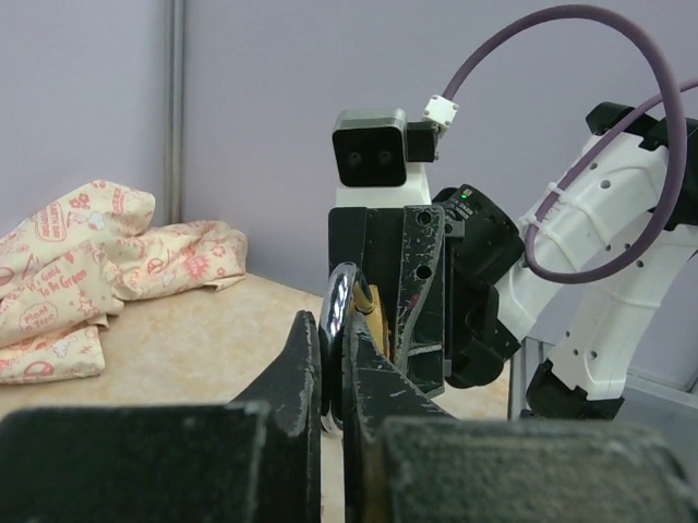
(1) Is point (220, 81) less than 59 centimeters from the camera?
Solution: No.
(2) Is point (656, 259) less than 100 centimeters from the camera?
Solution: Yes.
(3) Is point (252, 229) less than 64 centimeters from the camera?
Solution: No.
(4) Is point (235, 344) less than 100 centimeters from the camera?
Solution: Yes.
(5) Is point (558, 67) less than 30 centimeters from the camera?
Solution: No.
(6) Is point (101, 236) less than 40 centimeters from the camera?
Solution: No.
